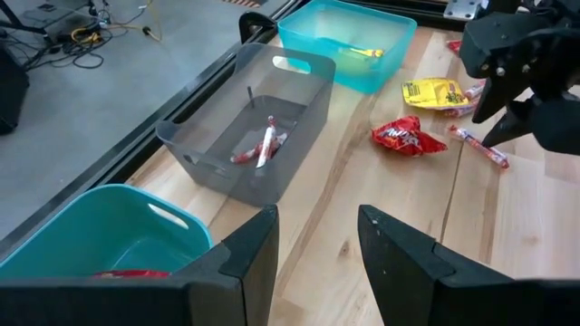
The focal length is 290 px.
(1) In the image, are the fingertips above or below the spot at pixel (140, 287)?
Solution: The fingertips appear above the spot at pixel (140, 287) in the image.
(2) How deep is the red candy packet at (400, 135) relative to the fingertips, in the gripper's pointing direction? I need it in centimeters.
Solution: It's 24 cm.
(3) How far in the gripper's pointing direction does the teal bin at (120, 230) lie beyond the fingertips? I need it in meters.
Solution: 0.15 m in the pointing direction.
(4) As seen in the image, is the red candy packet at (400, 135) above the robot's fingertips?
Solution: Yes.
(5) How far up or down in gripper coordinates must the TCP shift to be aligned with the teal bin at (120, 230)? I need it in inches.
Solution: Shift 4 in down.
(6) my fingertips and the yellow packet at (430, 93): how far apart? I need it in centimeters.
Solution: Estimated at 37 cm.
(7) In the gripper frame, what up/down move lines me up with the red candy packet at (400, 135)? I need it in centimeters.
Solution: It's 3 cm down.
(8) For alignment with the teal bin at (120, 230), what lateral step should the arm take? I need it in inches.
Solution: From here, 7 in to the left.
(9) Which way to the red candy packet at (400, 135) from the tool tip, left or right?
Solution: For the red candy packet at (400, 135), it's right.
